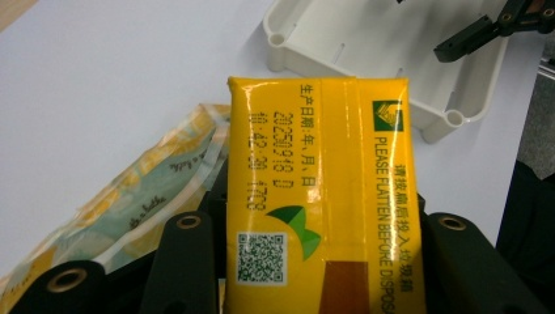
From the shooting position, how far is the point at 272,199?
0.229 feet

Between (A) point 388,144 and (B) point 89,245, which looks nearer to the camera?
(A) point 388,144

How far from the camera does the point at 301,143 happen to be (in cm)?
7.1

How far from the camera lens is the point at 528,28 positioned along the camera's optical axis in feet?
0.67

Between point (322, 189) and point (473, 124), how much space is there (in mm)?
266

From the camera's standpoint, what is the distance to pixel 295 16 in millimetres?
307

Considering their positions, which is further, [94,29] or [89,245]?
[94,29]

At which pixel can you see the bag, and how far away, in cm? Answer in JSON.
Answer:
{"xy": [127, 192], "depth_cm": 17.0}

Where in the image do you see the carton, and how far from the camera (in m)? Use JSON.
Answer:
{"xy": [320, 182], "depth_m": 0.070}

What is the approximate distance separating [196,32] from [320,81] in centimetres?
26.5

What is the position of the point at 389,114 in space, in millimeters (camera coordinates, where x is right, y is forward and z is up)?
(28, 72, 11)

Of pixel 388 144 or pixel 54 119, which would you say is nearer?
pixel 388 144

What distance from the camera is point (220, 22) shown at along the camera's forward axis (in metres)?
0.30

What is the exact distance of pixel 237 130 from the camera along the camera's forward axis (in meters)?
0.07

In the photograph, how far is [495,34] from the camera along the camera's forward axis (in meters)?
0.21

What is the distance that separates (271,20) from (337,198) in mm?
243

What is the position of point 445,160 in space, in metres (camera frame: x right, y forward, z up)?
(0.151, 0.254, -0.003)

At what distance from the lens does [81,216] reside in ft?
0.69

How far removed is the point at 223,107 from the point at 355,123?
173 mm
